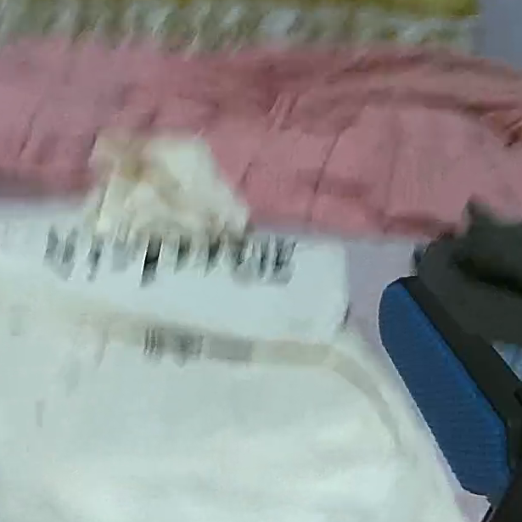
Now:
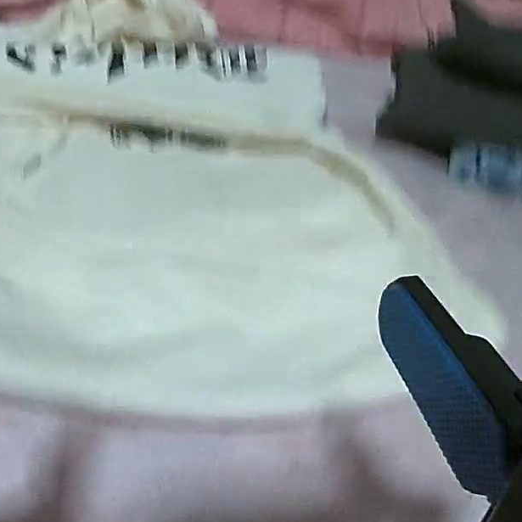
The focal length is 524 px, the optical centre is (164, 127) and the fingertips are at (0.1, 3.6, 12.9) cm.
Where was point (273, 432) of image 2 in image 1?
out of view
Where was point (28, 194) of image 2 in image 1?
[67, 411]
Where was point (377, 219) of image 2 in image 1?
[386, 433]
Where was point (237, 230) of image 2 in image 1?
[255, 451]
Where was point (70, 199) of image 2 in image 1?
[105, 417]
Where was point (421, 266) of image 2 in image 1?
[420, 493]
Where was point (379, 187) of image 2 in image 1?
[389, 403]
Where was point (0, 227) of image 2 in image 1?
[43, 445]
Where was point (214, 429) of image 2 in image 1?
out of view
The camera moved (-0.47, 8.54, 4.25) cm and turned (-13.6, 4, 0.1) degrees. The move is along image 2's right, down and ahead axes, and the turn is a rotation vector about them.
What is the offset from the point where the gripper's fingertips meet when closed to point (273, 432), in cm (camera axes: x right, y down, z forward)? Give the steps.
Same point in image 1: out of view, so can't triangulate
Depth by eye: about 18.1 cm
Right of the camera: about 4.4 cm
Down from the camera: about 12.2 cm
From the fingertips = (right, down, depth) - fingertips = (4.4, 12.2, 18.1) - (0.1, 3.6, 12.9) = (4.3, 8.6, 5.2) cm
Between the fingers? no
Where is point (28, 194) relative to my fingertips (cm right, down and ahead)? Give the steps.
Same point in image 1: (67, 411)
Lens distortion: too large to triangulate
Depth by eye: about 35.6 cm
Right of the camera: about -9.5 cm
Down from the camera: about 4.7 cm
From the fingertips = (right, down, depth) - fingertips = (-9.5, 4.7, 35.6) - (0.1, 3.6, 12.9) = (-9.6, 1.1, 22.7) cm
Between the fingers? no
